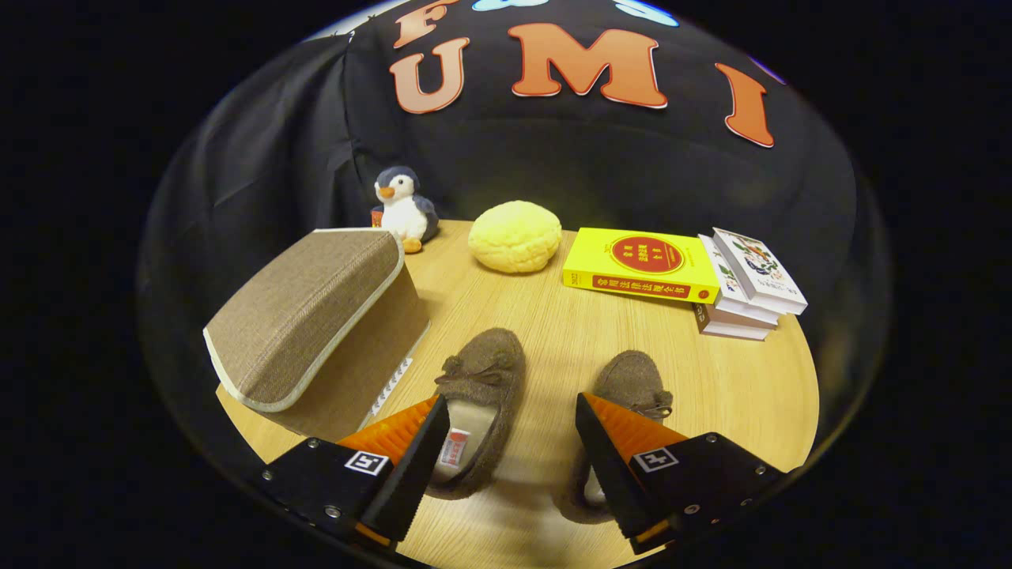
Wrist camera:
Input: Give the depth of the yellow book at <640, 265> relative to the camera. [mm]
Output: Close to 393 mm.
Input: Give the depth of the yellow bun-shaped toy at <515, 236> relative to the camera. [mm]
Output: Close to 426 mm.
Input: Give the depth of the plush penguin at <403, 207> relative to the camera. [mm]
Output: Close to 520 mm.
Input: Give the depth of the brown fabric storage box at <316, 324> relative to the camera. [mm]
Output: Close to 179 mm.
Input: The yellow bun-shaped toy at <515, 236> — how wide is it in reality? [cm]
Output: About 15.7 cm, judging by the image.
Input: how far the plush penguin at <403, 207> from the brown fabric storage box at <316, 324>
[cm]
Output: About 43.4 cm, straight-line.
